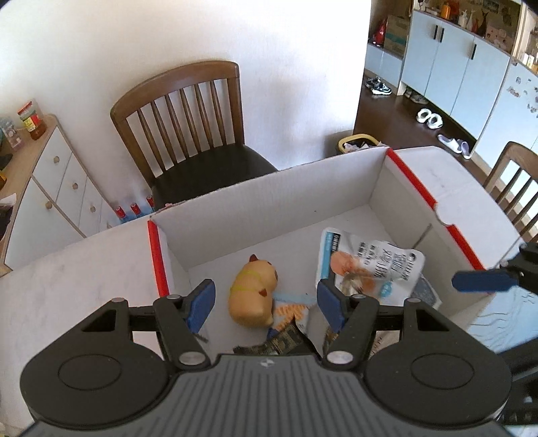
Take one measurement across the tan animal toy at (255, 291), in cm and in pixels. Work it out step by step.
True size ~ 4.2 cm
Opposite edges: (230, 288), (271, 293)
Size in the image = sqrt((271 - 230)**2 + (293 - 288)**2) = 41 px
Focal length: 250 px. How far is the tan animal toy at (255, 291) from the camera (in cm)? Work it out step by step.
Depth = focal length * true size / size in the image = 250 * 4.2 / 41 = 25.6 cm
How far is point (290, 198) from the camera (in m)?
0.27
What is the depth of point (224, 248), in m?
0.30
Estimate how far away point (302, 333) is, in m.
0.22
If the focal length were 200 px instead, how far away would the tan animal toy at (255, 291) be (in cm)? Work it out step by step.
Depth = focal length * true size / size in the image = 200 * 4.2 / 41 = 20.5 cm
